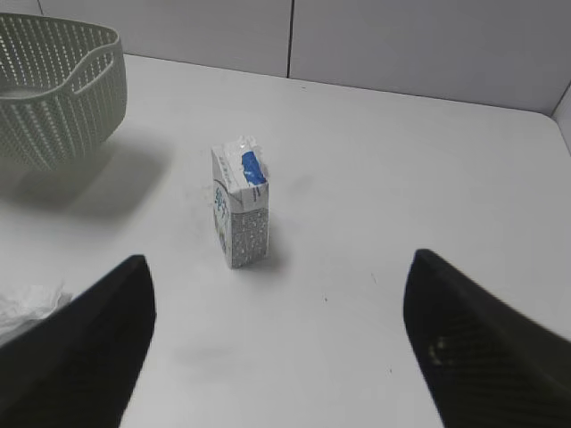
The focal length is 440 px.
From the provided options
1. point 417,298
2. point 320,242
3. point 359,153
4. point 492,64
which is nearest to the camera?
point 417,298

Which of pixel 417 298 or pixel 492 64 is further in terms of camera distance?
pixel 492 64

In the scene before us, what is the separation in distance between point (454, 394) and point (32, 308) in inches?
14.38

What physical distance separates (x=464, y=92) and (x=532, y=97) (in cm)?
9.1

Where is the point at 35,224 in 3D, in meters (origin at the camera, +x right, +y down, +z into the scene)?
(-0.255, 0.027, 0.447)

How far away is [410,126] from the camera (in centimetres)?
58.7

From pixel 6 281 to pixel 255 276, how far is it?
0.736 feet

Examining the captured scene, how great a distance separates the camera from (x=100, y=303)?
9.1cm

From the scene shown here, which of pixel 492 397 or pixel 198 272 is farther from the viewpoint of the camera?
pixel 198 272

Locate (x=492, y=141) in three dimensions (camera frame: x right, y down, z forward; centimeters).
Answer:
(26.5, -7.3, 57.0)

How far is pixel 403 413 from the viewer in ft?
1.095

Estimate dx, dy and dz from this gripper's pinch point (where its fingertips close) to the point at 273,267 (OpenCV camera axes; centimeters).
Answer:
(-1.2, 4.1, 30.0)

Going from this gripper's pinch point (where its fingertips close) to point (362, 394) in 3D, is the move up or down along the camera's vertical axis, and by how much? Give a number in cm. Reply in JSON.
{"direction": "down", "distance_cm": 12.7}

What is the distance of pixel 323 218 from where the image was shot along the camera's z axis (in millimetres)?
467

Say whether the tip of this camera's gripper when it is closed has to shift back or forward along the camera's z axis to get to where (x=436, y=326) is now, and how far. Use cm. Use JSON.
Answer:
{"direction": "back", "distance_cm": 1.9}

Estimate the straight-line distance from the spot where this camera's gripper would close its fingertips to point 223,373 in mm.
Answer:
259

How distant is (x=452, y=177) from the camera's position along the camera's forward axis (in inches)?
20.43

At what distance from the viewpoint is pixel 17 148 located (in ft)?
1.292

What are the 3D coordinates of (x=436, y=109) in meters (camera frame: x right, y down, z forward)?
(0.209, -0.124, 0.616)

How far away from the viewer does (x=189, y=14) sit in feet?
2.067

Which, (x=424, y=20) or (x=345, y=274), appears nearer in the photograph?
(x=345, y=274)

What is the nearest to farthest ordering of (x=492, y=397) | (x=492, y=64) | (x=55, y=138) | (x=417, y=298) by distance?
1. (x=492, y=397)
2. (x=417, y=298)
3. (x=55, y=138)
4. (x=492, y=64)

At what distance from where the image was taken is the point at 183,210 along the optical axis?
1.533 ft

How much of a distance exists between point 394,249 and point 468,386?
36.1 centimetres

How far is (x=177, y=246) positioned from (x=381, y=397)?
0.229 m

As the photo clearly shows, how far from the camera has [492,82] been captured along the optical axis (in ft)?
2.007

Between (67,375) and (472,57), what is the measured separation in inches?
24.79
